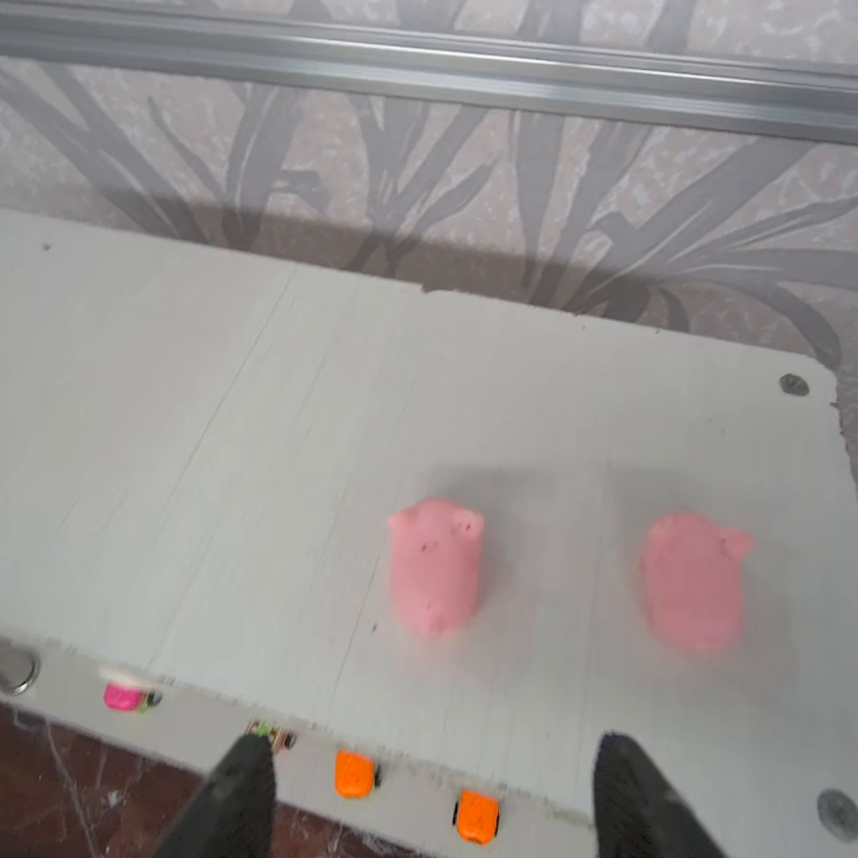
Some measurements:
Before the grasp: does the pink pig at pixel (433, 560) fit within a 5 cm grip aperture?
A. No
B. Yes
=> B
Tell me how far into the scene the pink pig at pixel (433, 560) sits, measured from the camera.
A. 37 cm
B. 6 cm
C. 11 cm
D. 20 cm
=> D
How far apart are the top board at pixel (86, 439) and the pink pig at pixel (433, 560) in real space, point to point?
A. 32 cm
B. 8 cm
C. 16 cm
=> C
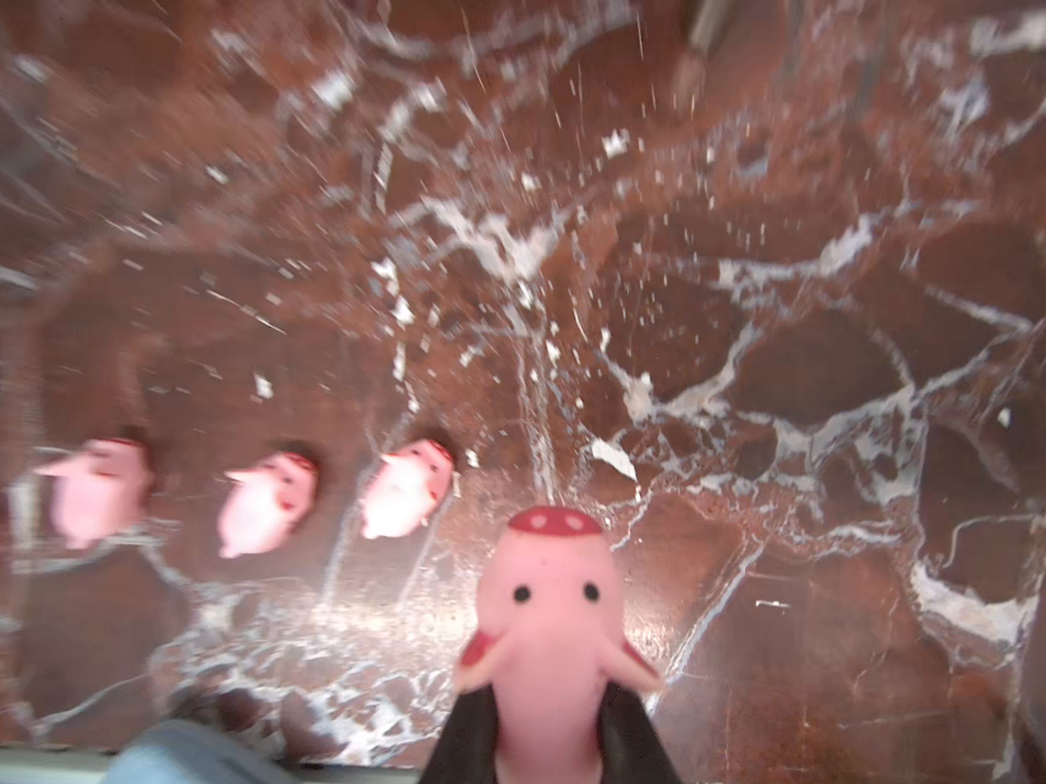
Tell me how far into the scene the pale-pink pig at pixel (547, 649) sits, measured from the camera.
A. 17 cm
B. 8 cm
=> B
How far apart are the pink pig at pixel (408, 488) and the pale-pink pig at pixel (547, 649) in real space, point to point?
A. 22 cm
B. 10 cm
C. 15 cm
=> C
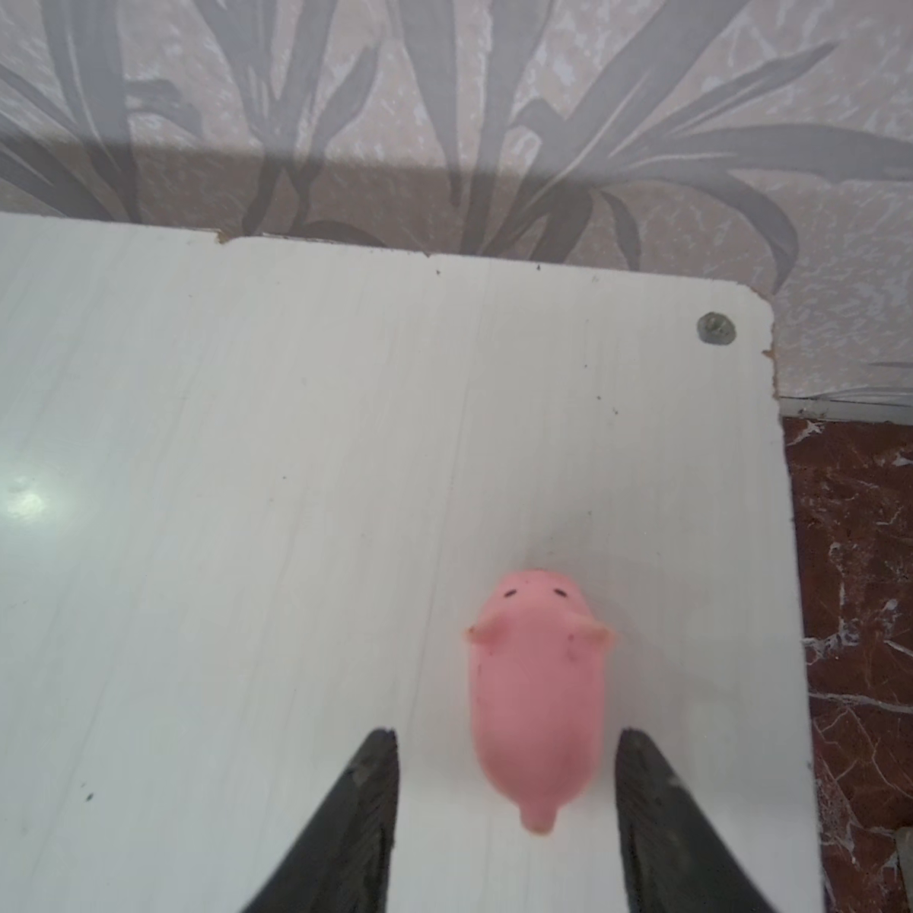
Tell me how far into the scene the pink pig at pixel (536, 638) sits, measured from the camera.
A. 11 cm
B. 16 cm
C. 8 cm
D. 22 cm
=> A
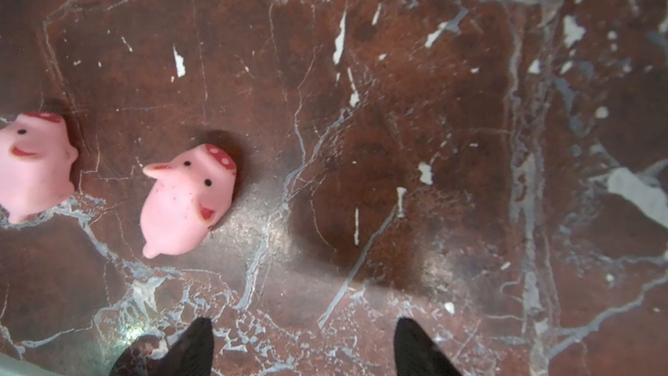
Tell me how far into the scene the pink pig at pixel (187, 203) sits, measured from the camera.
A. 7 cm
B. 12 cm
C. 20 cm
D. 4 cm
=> B
